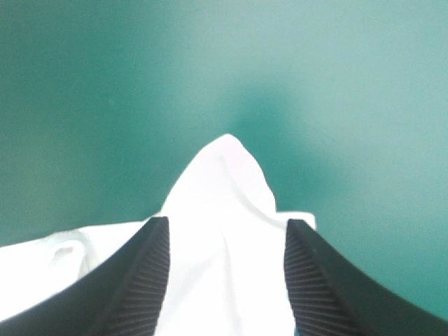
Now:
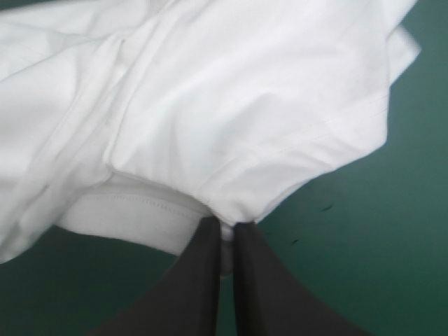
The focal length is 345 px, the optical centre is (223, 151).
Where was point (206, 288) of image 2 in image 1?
on the gripper
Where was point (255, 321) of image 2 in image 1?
on the gripper
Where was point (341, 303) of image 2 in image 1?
out of view
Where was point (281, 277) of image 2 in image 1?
on the gripper
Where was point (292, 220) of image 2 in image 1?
out of view
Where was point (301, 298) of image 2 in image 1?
on the gripper
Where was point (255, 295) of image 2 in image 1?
on the gripper
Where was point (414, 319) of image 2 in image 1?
out of view
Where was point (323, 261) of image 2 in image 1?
out of view
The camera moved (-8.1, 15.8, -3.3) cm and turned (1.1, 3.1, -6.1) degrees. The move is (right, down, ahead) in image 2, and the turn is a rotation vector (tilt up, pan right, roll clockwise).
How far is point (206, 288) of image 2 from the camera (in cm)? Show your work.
Match in image 1: it moves with the camera, so can't triangulate
Depth by eye ≈ 7.9 cm
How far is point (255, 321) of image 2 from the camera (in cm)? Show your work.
Match in image 1: it moves with the camera, so can't triangulate
Depth by eye ≈ 6.3 cm
